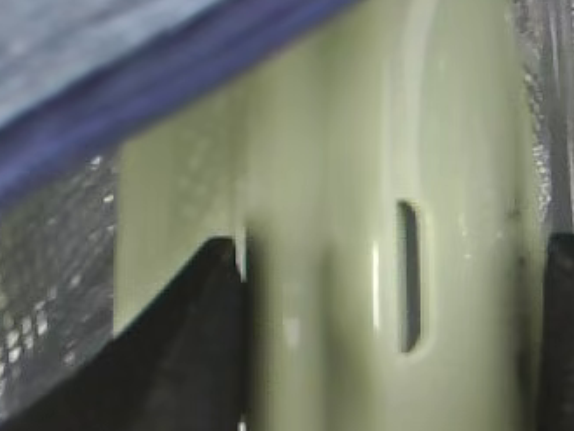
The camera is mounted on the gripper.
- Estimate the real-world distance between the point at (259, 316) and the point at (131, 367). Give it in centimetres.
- roughly 2 centimetres
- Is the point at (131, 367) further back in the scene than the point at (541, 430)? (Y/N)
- N.
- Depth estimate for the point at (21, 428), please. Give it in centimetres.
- The point at (21, 428) sits about 8 centimetres away.
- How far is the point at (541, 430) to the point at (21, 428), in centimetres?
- approx 6 centimetres
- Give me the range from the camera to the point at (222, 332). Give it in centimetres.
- The point at (222, 332) sits about 10 centimetres away.
